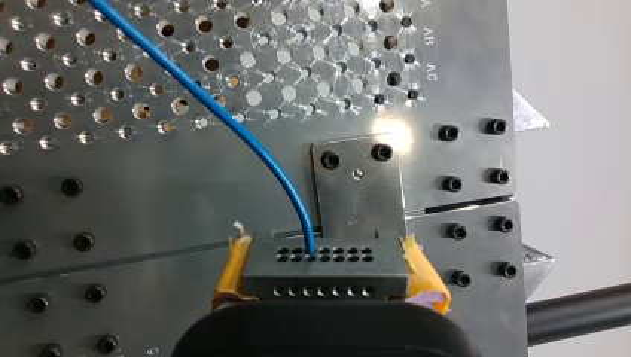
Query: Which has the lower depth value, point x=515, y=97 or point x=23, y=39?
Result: Point x=23, y=39.
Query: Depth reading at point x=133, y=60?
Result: 235mm.
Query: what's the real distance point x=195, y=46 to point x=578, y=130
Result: 256mm.
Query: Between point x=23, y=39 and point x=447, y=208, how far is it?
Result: 249mm.
